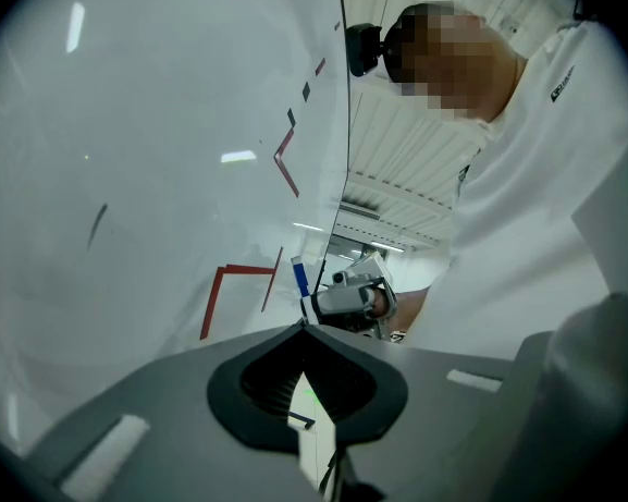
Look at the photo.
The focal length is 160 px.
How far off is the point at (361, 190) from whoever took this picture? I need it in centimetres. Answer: 306.2 cm.
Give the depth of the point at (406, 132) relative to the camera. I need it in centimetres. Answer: 154.5 cm.
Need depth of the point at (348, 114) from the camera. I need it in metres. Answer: 0.539 m.
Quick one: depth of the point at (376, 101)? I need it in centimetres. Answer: 129.4 cm.
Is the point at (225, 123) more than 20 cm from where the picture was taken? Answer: No.
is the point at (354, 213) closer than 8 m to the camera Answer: Yes.
